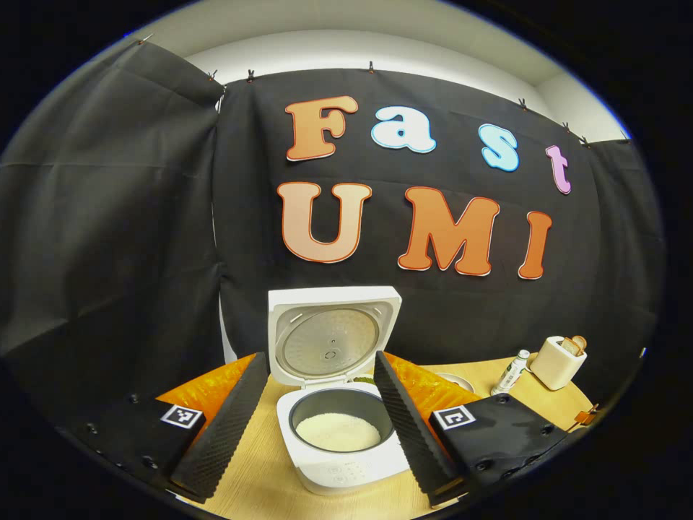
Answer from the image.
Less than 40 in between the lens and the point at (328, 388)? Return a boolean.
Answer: True
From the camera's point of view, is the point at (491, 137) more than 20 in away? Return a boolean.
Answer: True
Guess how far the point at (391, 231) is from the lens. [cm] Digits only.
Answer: 75.2
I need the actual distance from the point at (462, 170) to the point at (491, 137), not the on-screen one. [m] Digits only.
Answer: 0.253
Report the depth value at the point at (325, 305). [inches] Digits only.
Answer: 13.6
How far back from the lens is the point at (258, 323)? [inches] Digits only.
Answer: 36.1
